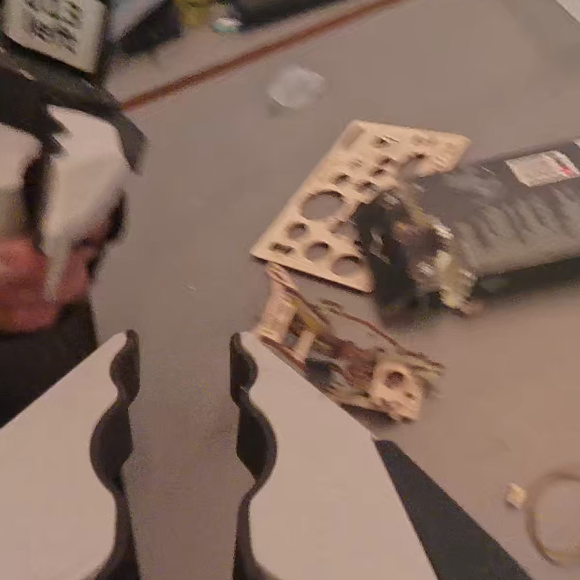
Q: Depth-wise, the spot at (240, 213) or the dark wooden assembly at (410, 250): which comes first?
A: dark wooden assembly at (410, 250)
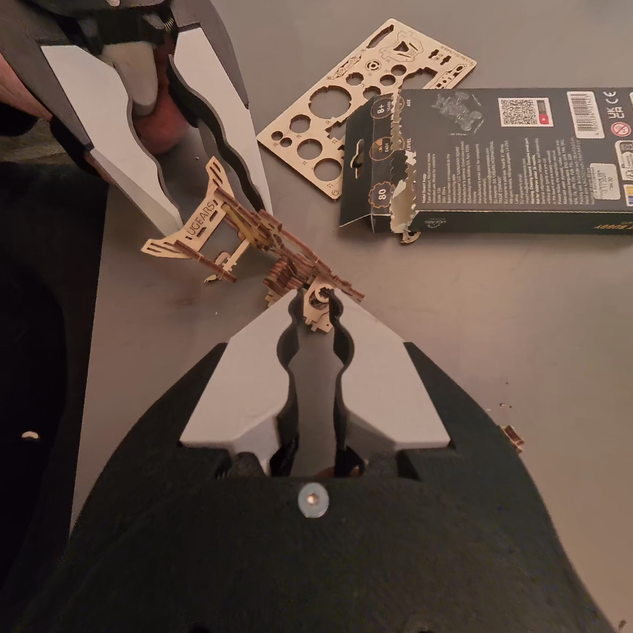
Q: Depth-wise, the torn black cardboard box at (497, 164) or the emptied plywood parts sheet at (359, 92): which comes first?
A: torn black cardboard box
